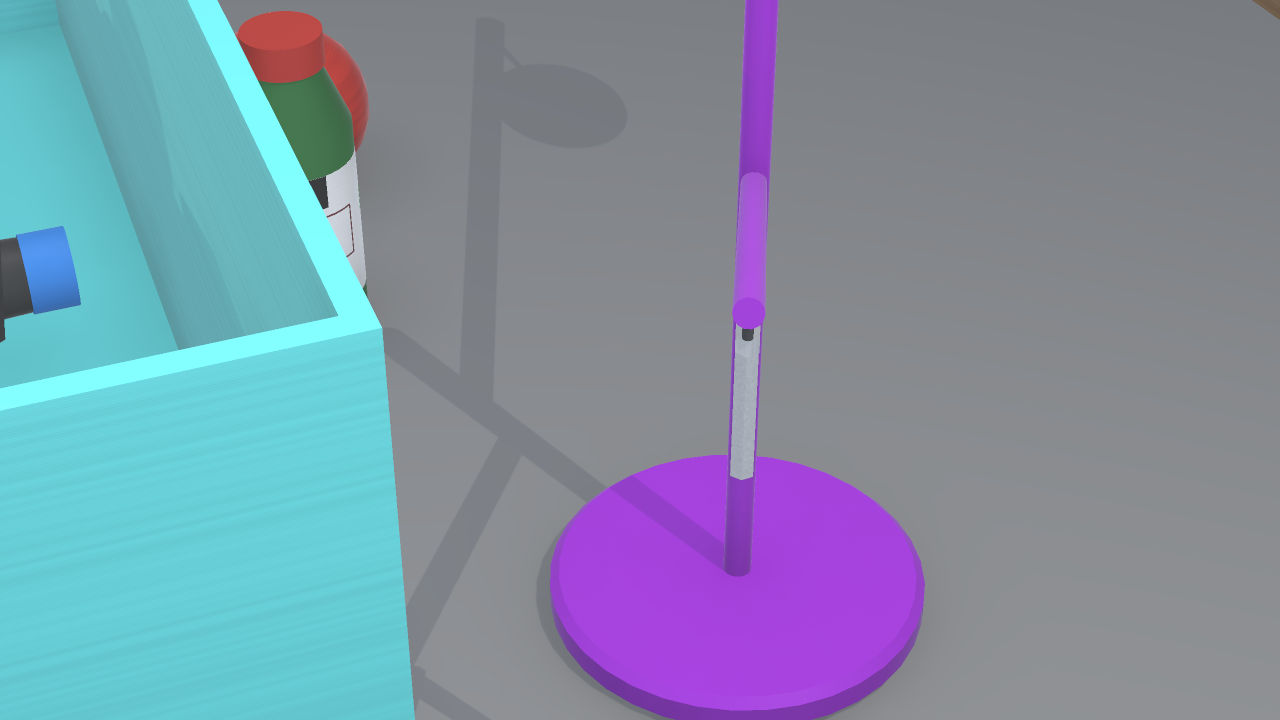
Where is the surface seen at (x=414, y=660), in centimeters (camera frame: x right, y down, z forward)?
(-7.2, 9.6, 67.5)

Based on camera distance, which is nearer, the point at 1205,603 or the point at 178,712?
the point at 178,712

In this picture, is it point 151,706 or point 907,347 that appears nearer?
point 151,706

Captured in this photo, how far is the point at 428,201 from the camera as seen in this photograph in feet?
2.936

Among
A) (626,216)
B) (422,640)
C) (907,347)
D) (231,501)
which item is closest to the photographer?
(231,501)

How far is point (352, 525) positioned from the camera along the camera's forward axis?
18.63 inches

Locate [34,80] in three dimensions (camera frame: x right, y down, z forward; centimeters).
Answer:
(-27.8, -12.9, 97.1)

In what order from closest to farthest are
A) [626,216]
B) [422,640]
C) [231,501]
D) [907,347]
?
[231,501]
[422,640]
[907,347]
[626,216]

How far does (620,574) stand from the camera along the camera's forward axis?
68.8 cm

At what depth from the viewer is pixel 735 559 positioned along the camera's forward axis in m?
0.683

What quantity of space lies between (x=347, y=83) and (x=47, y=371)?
175 millimetres

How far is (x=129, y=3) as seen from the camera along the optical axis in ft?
2.303

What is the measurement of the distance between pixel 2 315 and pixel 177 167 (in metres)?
0.073

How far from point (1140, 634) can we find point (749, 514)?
135 millimetres

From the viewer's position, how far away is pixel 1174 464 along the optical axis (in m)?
0.757

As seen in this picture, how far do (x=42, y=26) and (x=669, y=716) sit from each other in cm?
53.9

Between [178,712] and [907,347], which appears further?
[907,347]

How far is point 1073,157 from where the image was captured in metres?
0.926

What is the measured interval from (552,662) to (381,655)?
0.181 metres

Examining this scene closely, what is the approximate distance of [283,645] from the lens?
486 millimetres

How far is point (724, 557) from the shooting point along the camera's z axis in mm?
687

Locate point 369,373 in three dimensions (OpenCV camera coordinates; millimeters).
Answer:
(-58, 3, 451)

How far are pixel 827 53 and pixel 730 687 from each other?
0.436m
